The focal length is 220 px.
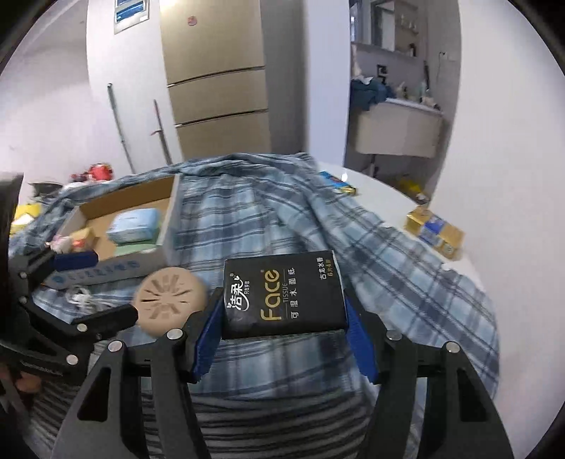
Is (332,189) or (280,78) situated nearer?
(332,189)

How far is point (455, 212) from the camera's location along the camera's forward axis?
28.7 centimetres

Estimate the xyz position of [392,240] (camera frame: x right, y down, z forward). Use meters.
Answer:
(0.144, 0.006, 0.255)

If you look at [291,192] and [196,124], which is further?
[196,124]

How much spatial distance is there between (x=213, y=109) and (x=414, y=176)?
1947 mm

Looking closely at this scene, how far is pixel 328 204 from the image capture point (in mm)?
261

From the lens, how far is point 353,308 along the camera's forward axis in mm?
94

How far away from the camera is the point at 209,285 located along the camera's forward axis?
21.4 centimetres

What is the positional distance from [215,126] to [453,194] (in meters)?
1.145

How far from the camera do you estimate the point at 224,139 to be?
1111 mm

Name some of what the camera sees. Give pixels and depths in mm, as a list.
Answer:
- blue plaid cloth (247,219): 291 mm

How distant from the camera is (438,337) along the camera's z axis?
5.98 inches

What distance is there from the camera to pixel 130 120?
127.3 cm

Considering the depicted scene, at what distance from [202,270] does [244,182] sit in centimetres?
20.3

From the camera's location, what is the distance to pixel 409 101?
123.7cm

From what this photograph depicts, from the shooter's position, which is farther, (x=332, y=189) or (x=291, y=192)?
(x=332, y=189)

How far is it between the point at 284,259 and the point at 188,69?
1209 mm

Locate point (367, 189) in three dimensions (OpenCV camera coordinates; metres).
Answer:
(0.149, -0.081, 0.354)
